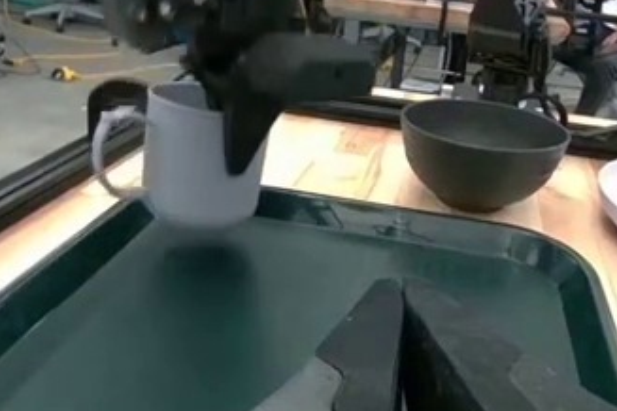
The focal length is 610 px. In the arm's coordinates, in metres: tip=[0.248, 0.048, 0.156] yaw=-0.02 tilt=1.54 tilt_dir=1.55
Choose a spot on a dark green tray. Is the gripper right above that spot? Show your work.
Dark green tray: pixel (178, 328)
Spot straight below the gripper: below the picture
Offset right in the picture ≈ -0.101 m
Offset up in the picture ≈ 0.221 m
Picture right, in the arm's axes = (cos(yaw), sin(yaw)) = (cos(-0.02), sin(-0.02)) = (1.000, -0.020)
Picture up, in the arm's axes = (-sin(yaw), cos(yaw)) = (0.020, 1.000)
Move = offset right × picture right + offset up × picture up = -0.101 × (1.000, -0.020) + 0.221 × (0.020, 1.000) = (-0.097, 0.223) m
Goal = tip + move = (0.248, 0.048) + (-0.097, 0.223) = (0.151, 0.271) m
Distance to move = √((-0.097)² + 0.223²) = 0.243 m
Lined up (within 0.02 m)? 0.243 ≥ 0.02, so no
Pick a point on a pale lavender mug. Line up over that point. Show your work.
Pale lavender mug: pixel (185, 153)
Spot straight below the gripper: below the picture
Offset right in the picture ≈ -0.113 m
Offset up in the picture ≈ 0.291 m
Picture right, in the arm's axes = (cos(yaw), sin(yaw)) = (cos(-0.02), sin(-0.02)) = (1.000, -0.020)
Picture up, in the arm's axes = (-sin(yaw), cos(yaw)) = (0.020, 1.000)
Move = offset right × picture right + offset up × picture up = -0.113 × (1.000, -0.020) + 0.291 × (0.020, 1.000) = (-0.107, 0.293) m
Goal = tip + move = (0.248, 0.048) + (-0.107, 0.293) = (0.141, 0.341) m
Distance to move = √((-0.107)² + 0.293²) = 0.312 m
Lined up already (within 0.02 m)? 0.312 ≥ 0.02, so no
